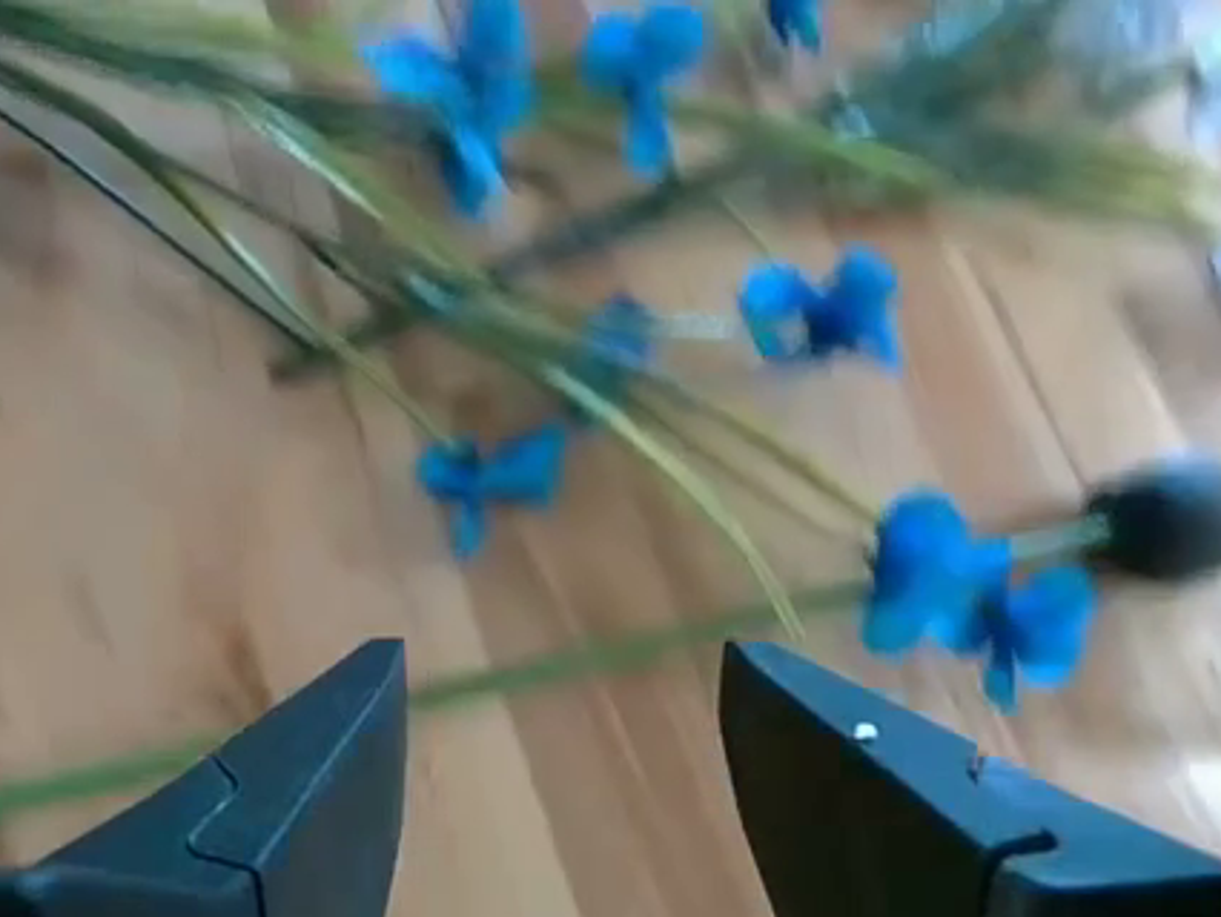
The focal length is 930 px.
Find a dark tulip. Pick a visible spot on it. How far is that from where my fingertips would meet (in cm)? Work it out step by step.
Where the fingertips would meet: pixel (585, 678), depth ≈ 10.9 cm
Dark tulip: pixel (1190, 511), depth ≈ 22.1 cm
Ahead = object depth − fingertip depth = 22.1 − 10.9 = 11.2 cm
Right of the fingertips ≈ 15.6 cm
Down from the fingertips ≈ -2.1 cm
Straight-line distance = √(ahead² + right² + down²) = √(11.2² + 15.6² + (-2.1)²) = 19.3 cm
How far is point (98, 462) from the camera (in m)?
0.181
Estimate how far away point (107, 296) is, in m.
0.192
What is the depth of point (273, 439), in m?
0.192
